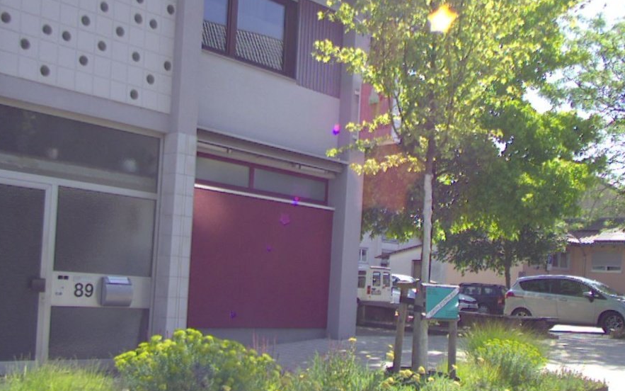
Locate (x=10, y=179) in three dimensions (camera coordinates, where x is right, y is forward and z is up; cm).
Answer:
(-324, 735, 17)

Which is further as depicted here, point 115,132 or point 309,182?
point 309,182

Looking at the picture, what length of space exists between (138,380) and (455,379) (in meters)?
3.39

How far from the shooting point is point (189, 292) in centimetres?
954

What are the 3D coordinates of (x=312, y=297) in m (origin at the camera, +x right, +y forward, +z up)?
(-0.01, 11.15, -1.56)

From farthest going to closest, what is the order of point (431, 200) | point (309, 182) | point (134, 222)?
1. point (431, 200)
2. point (309, 182)
3. point (134, 222)

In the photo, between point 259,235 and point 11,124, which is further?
point 259,235

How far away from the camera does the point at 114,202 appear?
27.7 ft

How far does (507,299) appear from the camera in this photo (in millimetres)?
20722

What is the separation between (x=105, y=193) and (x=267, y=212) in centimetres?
291

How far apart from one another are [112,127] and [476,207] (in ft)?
29.9

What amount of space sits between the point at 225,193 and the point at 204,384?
3366 mm

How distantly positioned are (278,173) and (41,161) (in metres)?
4.19

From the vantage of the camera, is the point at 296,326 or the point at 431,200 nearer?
the point at 296,326

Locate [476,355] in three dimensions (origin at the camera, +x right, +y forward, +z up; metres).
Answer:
(1.54, 6.73, -1.46)

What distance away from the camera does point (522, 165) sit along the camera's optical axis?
50.2 ft

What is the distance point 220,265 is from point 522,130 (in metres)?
8.10

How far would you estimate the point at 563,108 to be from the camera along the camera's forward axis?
1711 cm

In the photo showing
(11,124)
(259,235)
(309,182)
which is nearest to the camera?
(11,124)

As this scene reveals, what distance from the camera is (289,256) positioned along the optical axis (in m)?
11.0

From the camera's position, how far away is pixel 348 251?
57.9 metres

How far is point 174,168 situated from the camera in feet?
31.7

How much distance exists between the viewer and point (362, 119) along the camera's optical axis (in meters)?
6.29
